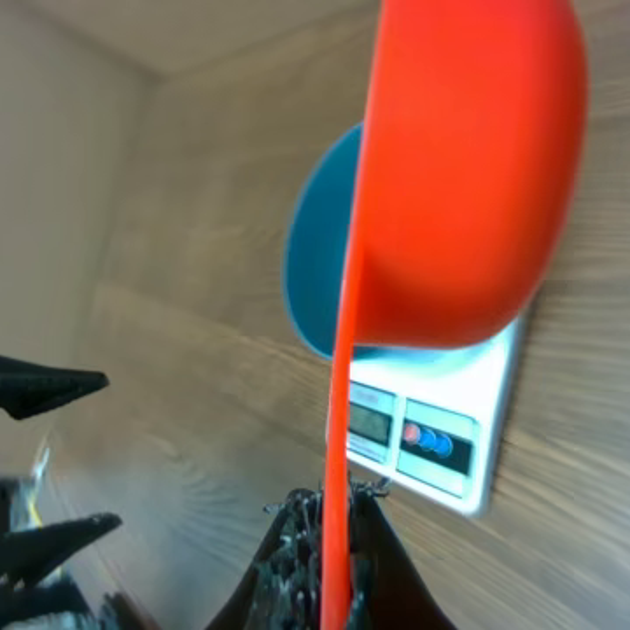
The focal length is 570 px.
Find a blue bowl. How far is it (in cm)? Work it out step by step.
Location: (324, 207)
Endpoints: (304, 341), (329, 150)
Size in pixels = √((329 - 304)² + (341 - 150)²) = 193 px
Actual size ≈ 13.8 cm
Distance from the camera = focal length × actual size / size in pixels = 570 × 13.8 / 193 = 40.8 cm
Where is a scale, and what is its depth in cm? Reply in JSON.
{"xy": [429, 394], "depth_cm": 40.0}
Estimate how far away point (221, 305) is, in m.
0.679
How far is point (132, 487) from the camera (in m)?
0.746
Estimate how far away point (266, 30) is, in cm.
72.1
